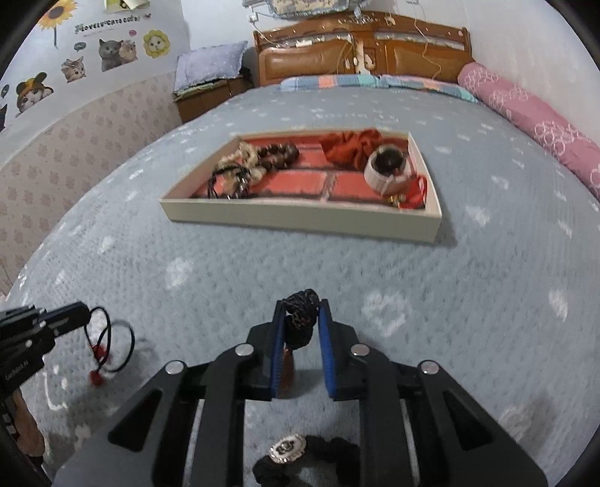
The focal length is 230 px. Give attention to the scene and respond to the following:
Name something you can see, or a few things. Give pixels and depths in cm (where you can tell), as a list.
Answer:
- cord [300, 317]
- rust-red fabric scrunchie [351, 148]: 29.2 cm
- round metallic charm [287, 448]

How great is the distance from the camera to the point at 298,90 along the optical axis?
1151mm

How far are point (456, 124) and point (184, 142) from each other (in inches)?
32.76

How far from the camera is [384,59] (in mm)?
1204

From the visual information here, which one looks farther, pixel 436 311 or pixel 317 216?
pixel 317 216

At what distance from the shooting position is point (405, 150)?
343mm

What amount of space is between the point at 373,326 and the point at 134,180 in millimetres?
594

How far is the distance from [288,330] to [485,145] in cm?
58.3

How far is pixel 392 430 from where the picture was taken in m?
0.040

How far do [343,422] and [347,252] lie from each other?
140mm

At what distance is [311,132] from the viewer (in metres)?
0.379

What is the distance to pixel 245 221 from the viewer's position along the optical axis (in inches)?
9.55

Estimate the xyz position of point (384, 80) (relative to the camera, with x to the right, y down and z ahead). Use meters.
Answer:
(0.509, -1.009, 1.073)

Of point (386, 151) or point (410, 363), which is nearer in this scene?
point (410, 363)

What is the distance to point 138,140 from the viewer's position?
4.245 ft

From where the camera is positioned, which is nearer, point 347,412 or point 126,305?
point 347,412

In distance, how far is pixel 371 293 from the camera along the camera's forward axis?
0.171m

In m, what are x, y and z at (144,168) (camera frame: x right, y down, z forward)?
(-0.428, -0.214, 0.503)
